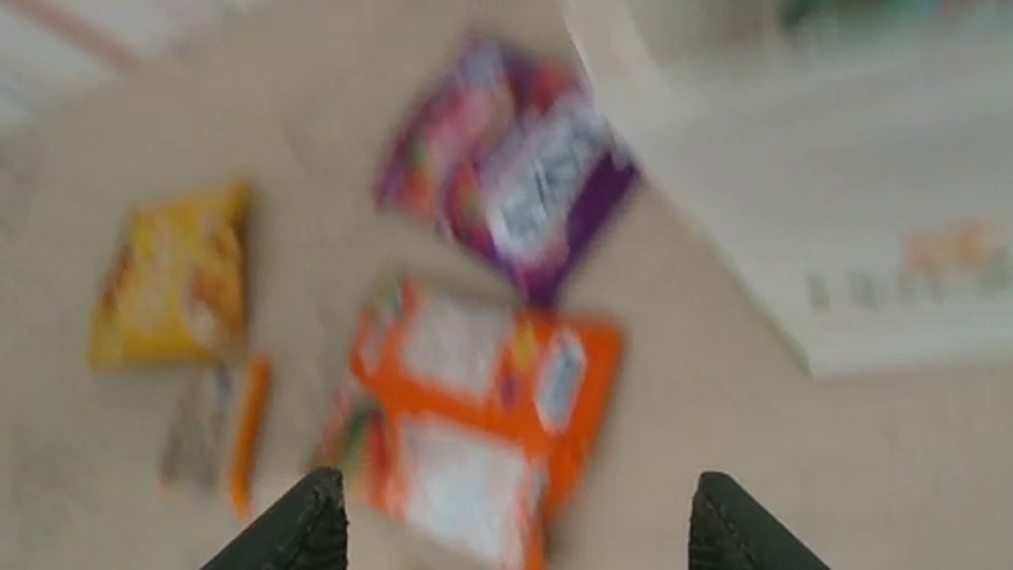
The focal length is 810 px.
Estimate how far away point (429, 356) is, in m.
0.45
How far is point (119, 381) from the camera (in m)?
0.62
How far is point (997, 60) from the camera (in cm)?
13.3
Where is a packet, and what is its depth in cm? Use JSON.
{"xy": [507, 158], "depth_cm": 46.0}
